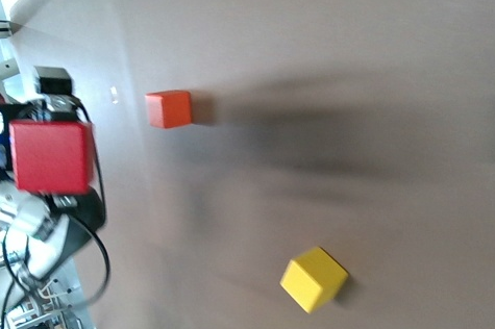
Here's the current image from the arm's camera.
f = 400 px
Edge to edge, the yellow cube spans 65mm.
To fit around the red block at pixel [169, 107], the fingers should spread 66mm.
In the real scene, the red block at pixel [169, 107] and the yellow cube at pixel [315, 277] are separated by 322mm, point to point.
